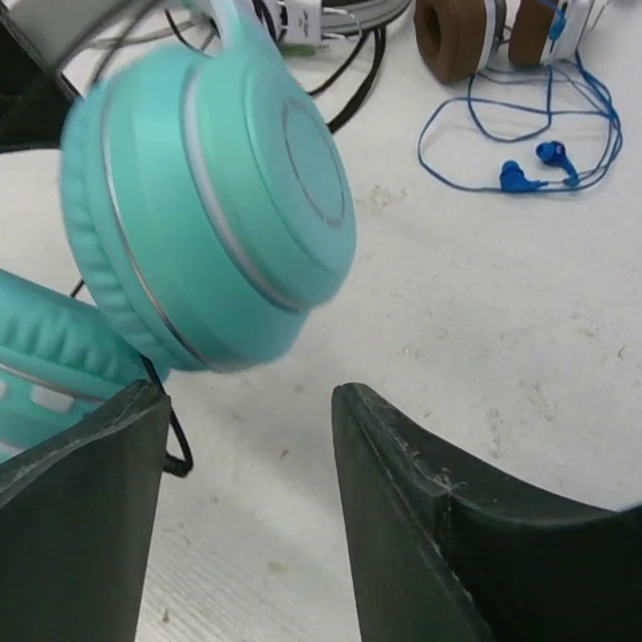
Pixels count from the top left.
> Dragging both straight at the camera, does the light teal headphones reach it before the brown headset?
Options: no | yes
yes
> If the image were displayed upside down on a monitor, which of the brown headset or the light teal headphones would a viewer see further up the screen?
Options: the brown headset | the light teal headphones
the light teal headphones
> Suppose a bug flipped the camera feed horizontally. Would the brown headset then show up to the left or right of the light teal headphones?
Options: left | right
left
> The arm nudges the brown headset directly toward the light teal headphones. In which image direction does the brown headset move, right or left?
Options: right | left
left
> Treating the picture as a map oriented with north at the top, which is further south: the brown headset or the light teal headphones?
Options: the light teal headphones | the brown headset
the light teal headphones
